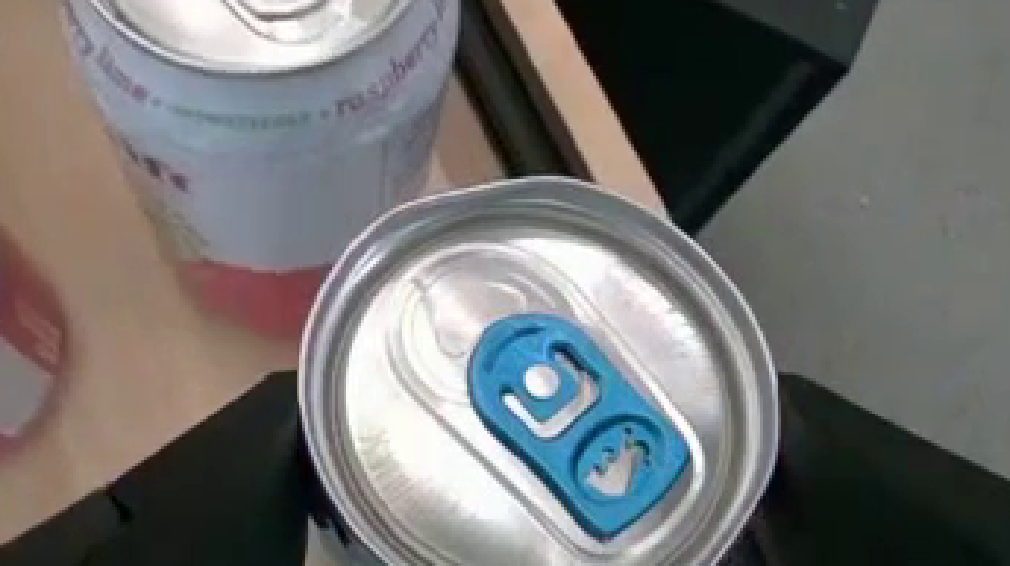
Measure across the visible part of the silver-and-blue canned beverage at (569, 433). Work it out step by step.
Actual span ~ 4.7 cm
Opposite edges: (314, 462), (775, 410)
Apparent span = sqrt((775 - 314)**2 + (462 - 410)**2) = 464 px
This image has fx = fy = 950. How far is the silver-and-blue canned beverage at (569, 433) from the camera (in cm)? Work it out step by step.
Distance = focal length * actual span / apparent span = 950 * 4.7 / 464 = 9.6 cm
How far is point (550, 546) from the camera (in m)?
0.093
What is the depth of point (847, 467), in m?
0.084
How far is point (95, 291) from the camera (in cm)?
24.2
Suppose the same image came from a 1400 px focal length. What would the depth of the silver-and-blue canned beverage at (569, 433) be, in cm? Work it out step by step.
Distance = focal length * actual span / apparent span = 1400 * 4.7 / 464 = 14.2 cm
